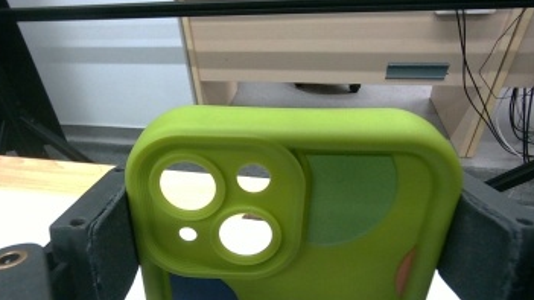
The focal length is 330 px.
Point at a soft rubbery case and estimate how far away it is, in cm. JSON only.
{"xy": [352, 206], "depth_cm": 7.7}
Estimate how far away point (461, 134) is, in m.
1.428
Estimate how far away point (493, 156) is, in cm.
140.6
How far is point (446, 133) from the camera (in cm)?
158.3
